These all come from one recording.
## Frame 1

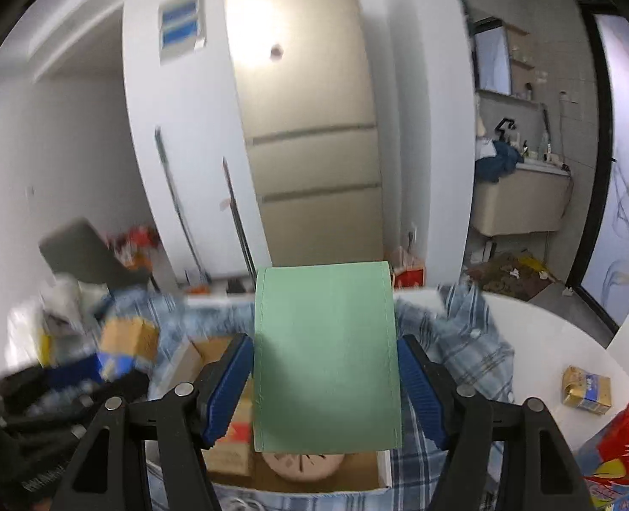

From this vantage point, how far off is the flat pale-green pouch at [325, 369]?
10.9 cm
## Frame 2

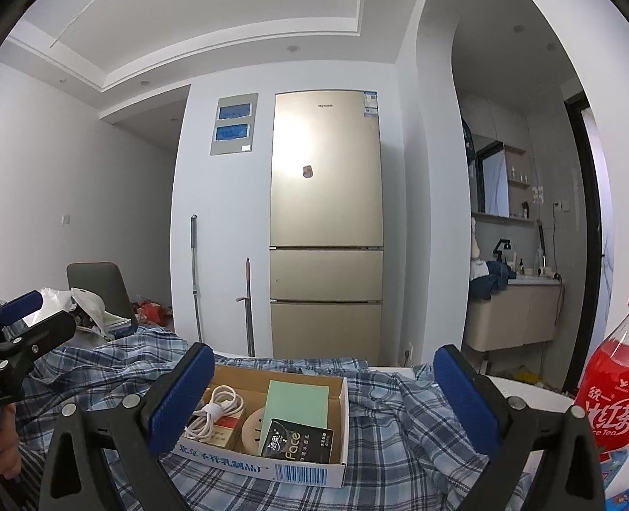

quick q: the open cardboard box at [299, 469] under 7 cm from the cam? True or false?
False
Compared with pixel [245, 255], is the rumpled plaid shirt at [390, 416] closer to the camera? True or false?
True
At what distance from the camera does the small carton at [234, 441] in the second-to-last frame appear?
19.8 cm
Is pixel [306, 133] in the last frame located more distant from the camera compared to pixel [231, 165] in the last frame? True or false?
False
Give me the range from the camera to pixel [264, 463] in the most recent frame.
18.2 cm
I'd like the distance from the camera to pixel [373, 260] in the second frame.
115.9 cm
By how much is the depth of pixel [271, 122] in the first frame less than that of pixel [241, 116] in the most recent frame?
80.3 cm
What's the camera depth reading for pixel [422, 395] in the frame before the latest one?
7.4 cm
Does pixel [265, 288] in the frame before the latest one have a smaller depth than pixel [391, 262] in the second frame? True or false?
True
